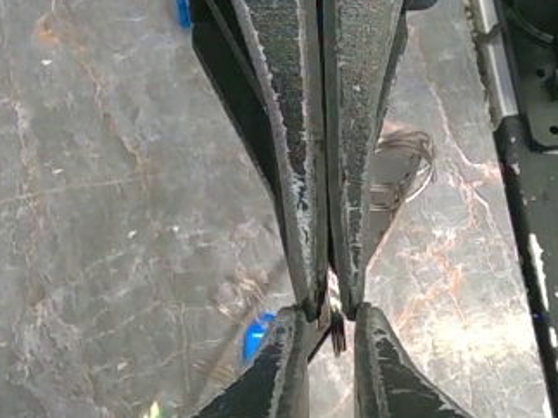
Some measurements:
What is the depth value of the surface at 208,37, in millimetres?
173 millimetres.
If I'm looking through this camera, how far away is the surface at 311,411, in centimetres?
9.3 centimetres.
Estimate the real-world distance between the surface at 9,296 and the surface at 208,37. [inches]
11.0 inches.
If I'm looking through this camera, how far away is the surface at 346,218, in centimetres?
13.5 centimetres.
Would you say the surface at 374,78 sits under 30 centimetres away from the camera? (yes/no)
Yes.
